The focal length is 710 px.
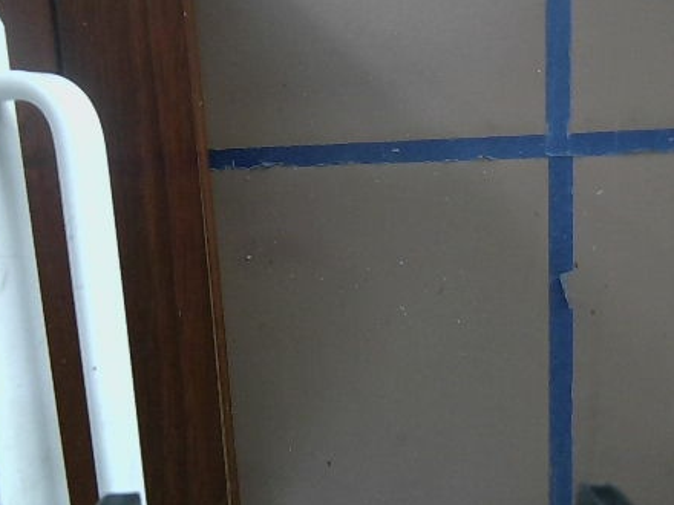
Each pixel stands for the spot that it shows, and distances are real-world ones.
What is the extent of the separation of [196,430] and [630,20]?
0.25 m

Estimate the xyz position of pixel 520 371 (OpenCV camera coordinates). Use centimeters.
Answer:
(8.2, 5.3, 32.3)

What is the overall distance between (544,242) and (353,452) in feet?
0.44

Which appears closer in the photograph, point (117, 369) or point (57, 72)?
point (117, 369)

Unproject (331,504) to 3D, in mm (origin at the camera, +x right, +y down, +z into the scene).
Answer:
(-3, 125, 356)

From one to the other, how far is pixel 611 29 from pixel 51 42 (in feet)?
0.70

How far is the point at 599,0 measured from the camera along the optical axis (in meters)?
0.29

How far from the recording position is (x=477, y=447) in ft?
1.09

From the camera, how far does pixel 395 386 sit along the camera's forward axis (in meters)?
0.34

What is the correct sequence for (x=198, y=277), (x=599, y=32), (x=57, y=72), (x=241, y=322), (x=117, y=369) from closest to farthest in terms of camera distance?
(x=117, y=369) → (x=57, y=72) → (x=599, y=32) → (x=198, y=277) → (x=241, y=322)

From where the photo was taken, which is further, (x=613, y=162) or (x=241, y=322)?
(x=241, y=322)

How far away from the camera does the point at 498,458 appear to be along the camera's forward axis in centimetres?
33.2

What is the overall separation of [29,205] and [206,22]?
158mm

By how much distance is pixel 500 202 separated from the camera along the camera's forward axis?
313 millimetres

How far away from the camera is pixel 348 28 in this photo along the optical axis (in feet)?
1.03

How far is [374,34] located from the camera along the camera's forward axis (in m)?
0.31

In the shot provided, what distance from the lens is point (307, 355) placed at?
0.34 meters

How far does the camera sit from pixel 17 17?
0.20 metres

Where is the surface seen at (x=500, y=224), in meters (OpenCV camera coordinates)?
(0.071, -0.012, 0.315)

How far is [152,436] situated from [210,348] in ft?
0.21

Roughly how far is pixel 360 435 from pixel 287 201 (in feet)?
0.39

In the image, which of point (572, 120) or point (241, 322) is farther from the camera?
point (241, 322)

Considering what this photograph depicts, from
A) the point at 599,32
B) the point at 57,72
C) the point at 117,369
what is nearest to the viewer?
the point at 117,369
